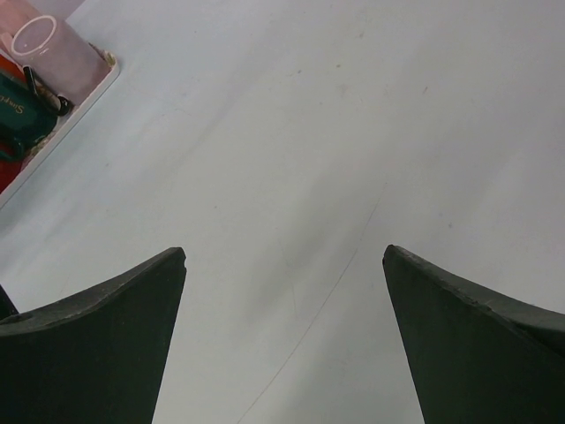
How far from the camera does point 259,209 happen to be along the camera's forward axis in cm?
35.8

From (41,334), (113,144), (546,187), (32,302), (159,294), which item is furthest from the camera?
(113,144)

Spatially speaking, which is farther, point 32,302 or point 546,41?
point 32,302

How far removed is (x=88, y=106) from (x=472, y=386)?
56.6 cm

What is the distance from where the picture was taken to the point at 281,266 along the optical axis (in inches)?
12.93

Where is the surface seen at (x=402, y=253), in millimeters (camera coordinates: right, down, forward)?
(44, 15, 130)

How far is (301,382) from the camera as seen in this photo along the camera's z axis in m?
0.286

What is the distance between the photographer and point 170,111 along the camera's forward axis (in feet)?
1.477

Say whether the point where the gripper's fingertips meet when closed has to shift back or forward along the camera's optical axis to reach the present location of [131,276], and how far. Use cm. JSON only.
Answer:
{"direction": "back", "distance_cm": 4.2}

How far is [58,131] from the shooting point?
48.0 cm

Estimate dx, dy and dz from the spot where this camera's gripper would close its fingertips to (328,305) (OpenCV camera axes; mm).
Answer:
(38, 63, 154)

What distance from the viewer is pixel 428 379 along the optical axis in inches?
4.13

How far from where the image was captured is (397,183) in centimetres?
32.7

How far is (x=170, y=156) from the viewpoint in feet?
1.379

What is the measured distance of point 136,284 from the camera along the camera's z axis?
4.05 inches

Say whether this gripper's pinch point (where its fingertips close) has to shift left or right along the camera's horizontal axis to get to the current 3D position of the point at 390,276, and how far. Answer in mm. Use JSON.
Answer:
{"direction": "right", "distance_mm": 44}

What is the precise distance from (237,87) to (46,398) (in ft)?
1.359

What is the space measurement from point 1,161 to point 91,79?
0.162 metres

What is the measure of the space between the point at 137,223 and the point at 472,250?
346 millimetres

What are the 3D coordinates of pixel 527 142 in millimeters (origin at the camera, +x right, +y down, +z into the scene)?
(217, -64, 307)

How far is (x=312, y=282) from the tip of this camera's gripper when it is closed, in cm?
17.3

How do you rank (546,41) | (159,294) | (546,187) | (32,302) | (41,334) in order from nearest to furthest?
(41,334), (159,294), (546,187), (546,41), (32,302)

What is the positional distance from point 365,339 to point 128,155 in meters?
0.359

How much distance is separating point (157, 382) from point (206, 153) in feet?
1.047

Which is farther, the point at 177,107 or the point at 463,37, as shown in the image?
the point at 177,107

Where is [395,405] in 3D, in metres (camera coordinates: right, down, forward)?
(0.083, 0.146, 0.261)

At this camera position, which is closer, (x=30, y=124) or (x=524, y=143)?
(x=524, y=143)
